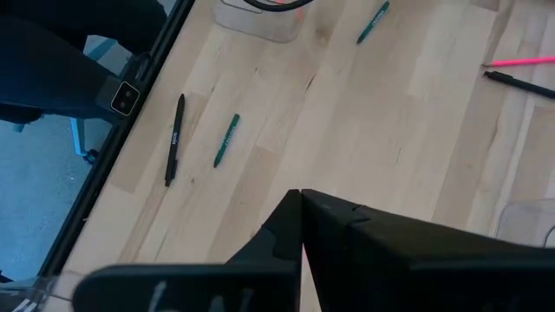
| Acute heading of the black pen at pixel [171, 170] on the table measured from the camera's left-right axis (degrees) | 84 |
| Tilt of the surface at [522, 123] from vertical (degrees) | 90 |
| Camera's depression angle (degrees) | 81 |
